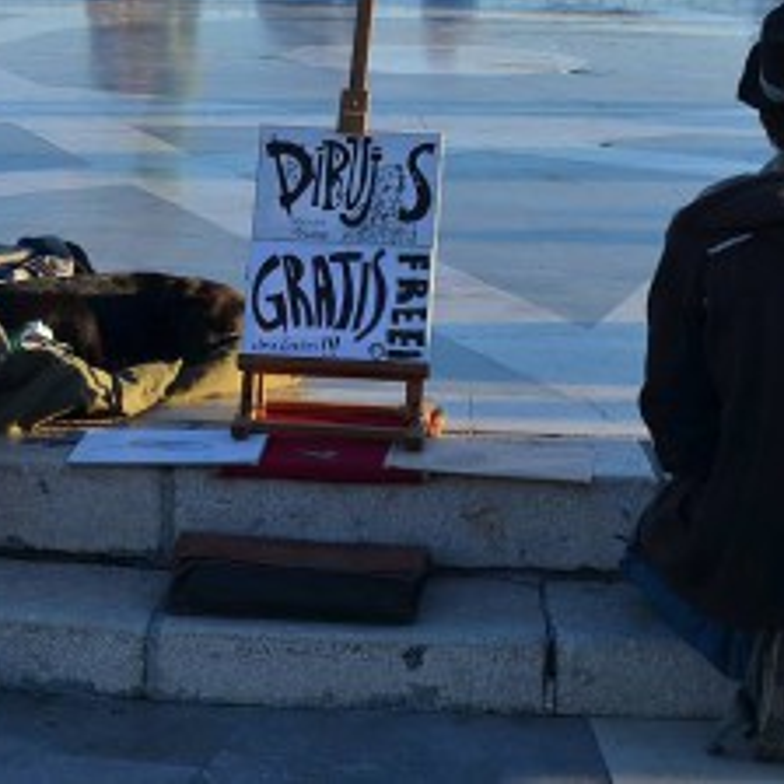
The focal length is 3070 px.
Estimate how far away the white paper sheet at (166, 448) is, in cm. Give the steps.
Edge pixels: (72, 448), (264, 447)
True size ≈ 36.7 cm
Apparent size = sqrt((264 - 72)^2 + (448 - 447)^2) = 192 px
Depth = focal length * true size / apparent size = 3070 * 36.7 / 192 = 586.8 cm
